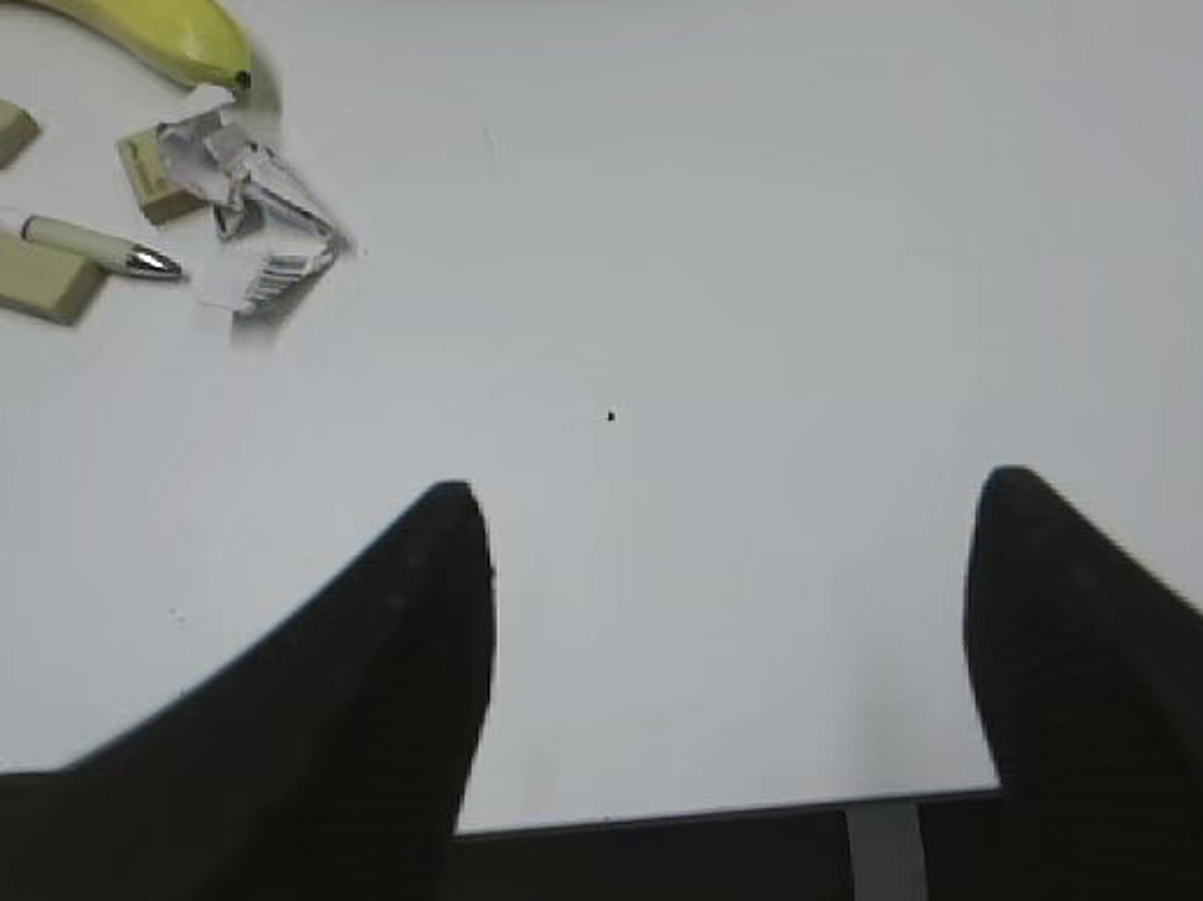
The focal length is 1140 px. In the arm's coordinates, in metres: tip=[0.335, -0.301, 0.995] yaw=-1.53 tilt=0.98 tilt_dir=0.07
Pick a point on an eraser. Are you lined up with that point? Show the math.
Eraser: pixel (49, 284)
Spot straight below the gripper: (759, 854)
Gap right in the picture ≈ -0.224 m
Gap up in the picture ≈ 0.168 m
Picture right, in the arm's axes = (cos(yaw), sin(yaw)) = (cos(-1.53), sin(-1.53)) = (0.041, -0.999)
Picture up, in the arm's axes = (-sin(yaw), cos(yaw)) = (0.999, 0.041)
Move = gap right * picture right + gap up * picture up = -0.224 * (0.041, -0.999) + 0.168 * (0.999, 0.041) = (0.159, 0.231) m
New position = tip + move = (0.335, -0.301) + (0.159, 0.231) = (0.494, -0.070) m
Length of the move = sqrt(0.159^2 + 0.231^2) = 0.280 m
Lined up (within 0.02 m)? 0.280 >= 0.02, so no
